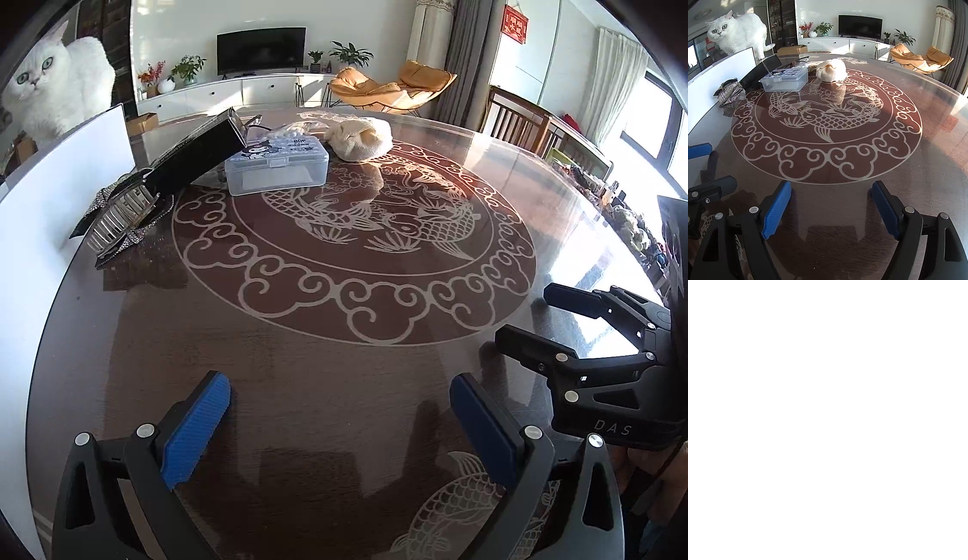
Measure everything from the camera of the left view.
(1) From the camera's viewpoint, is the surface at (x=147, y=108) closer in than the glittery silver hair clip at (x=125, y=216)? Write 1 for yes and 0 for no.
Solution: 0
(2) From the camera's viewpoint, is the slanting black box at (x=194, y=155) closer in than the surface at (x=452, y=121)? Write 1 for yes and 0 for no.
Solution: 1
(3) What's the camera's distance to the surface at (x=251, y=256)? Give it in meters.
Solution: ~0.165 m
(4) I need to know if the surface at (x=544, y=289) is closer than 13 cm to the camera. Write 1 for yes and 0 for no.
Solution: 0
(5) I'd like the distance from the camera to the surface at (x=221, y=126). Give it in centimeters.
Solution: ~15.9 cm
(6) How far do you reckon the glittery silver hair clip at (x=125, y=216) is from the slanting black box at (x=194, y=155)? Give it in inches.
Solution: ~2.9 in
